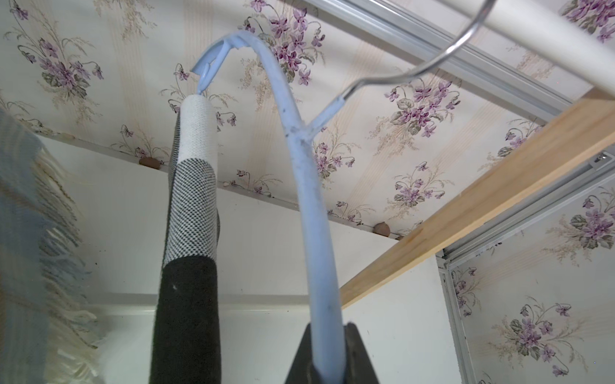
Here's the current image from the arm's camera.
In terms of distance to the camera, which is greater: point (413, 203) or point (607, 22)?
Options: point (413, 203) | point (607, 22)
point (413, 203)
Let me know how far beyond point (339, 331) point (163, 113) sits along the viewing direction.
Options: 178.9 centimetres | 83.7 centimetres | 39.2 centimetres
39.2 centimetres
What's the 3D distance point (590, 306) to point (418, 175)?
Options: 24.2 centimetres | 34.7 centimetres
34.7 centimetres
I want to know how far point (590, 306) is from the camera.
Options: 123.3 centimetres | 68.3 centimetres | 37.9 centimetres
37.9 centimetres
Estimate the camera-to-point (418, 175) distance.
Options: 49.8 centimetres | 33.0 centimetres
49.8 centimetres
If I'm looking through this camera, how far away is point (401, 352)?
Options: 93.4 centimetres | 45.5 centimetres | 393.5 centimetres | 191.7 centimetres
45.5 centimetres
